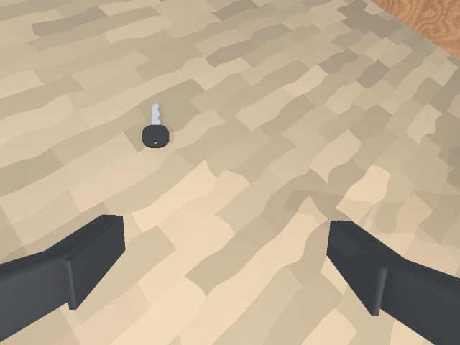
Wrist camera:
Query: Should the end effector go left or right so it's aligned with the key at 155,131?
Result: Left.
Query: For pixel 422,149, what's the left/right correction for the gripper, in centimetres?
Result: Right: 23 centimetres.
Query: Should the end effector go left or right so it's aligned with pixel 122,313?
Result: Left.
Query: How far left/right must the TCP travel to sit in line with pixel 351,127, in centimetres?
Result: Right: 14 centimetres.
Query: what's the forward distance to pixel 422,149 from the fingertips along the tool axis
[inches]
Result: 7 inches.
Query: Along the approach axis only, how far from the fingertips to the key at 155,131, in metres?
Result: 0.13 metres.
